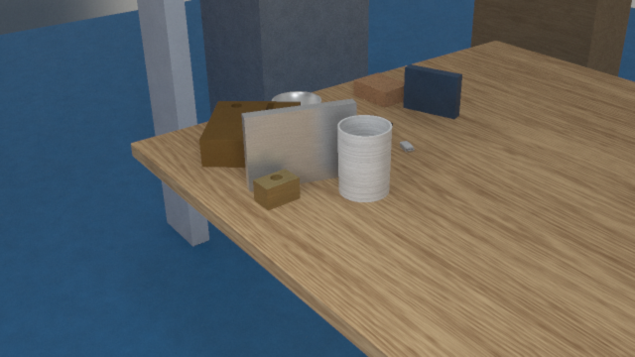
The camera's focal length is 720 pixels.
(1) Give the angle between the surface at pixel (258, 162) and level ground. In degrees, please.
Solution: 90 deg
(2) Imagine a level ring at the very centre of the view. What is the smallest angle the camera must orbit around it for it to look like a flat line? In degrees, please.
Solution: 28 deg
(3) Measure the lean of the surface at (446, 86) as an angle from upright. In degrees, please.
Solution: 0 deg
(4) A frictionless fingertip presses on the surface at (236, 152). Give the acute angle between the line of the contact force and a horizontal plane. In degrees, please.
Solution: 0 deg
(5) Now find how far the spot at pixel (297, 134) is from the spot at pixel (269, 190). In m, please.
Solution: 0.114 m
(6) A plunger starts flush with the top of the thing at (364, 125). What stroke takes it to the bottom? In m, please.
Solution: 0.114 m
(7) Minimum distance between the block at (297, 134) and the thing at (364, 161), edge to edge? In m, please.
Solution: 0.013 m
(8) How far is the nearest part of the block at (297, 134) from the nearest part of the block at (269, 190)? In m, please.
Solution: 0.011 m
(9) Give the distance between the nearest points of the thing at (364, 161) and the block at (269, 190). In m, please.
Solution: 0.067 m
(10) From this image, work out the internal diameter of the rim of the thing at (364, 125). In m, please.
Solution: 0.082 m
